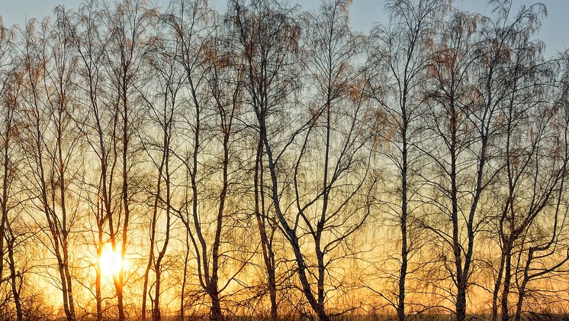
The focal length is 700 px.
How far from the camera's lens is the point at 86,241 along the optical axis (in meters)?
22.5

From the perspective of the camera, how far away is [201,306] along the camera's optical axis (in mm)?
20640

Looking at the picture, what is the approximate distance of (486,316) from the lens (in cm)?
2309

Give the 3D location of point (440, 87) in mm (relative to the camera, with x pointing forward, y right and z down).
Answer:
(22080, 4802, -2242)

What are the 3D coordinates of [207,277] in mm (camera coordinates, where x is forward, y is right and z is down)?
(20794, -2302, 3490)

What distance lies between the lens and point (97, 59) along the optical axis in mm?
22408

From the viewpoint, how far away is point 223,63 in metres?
21.5

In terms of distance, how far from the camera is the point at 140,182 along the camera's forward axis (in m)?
22.0

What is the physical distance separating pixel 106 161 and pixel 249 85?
5336 millimetres

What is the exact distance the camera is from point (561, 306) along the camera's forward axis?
73.8 feet

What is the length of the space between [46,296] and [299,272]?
31.6 feet

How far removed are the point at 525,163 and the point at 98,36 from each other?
562 inches

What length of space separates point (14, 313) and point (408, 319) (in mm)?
13256

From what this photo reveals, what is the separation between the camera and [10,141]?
78.1 ft

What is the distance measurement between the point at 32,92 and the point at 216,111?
22.4ft

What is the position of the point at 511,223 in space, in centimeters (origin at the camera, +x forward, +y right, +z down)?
(2266, 719, 201)

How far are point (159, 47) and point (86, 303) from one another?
8.66 meters

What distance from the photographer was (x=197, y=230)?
70.2 feet
